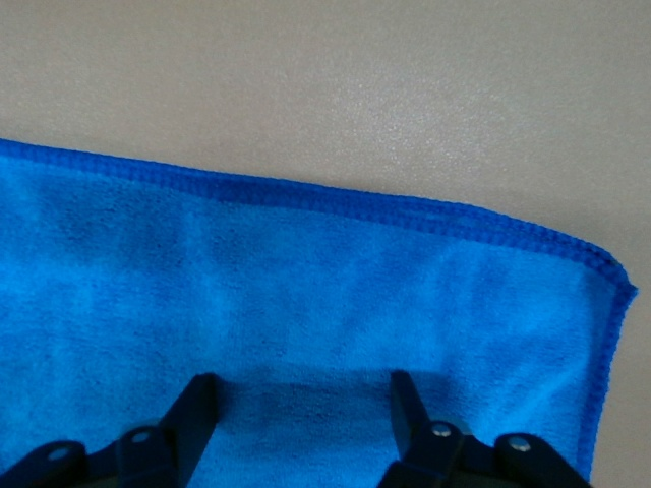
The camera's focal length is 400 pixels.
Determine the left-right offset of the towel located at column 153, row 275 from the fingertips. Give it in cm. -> That's 5.2 centimeters to the left.
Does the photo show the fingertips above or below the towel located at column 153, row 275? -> The fingertips appear below the towel located at column 153, row 275 in the photo.
